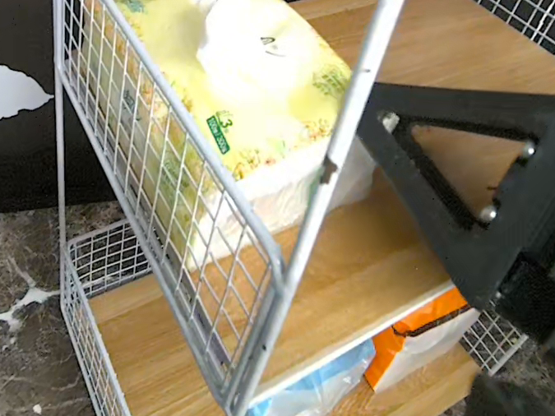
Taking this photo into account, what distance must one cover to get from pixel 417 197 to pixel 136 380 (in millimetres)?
307

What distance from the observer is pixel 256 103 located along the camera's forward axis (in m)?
0.217

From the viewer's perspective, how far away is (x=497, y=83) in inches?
13.22

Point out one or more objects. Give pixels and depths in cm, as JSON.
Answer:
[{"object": "orange box", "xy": [415, 342], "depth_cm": 43.4}]

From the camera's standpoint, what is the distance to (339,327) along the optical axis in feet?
0.727

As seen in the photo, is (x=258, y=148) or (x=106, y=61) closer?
(x=258, y=148)

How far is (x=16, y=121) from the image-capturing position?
1.527 ft

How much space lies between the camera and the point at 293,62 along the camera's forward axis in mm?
235

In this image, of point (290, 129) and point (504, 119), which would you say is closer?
point (504, 119)

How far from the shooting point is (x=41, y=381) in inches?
16.79

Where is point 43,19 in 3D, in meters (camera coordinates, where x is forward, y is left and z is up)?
(0.403, 0.187, 0.140)

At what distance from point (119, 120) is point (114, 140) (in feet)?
0.040

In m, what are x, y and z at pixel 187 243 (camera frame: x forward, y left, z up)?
(0.209, 0.034, -0.011)

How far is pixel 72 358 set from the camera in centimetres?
44.2

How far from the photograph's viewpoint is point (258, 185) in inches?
7.83

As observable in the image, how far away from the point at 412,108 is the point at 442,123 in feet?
0.038

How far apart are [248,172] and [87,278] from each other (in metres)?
0.328
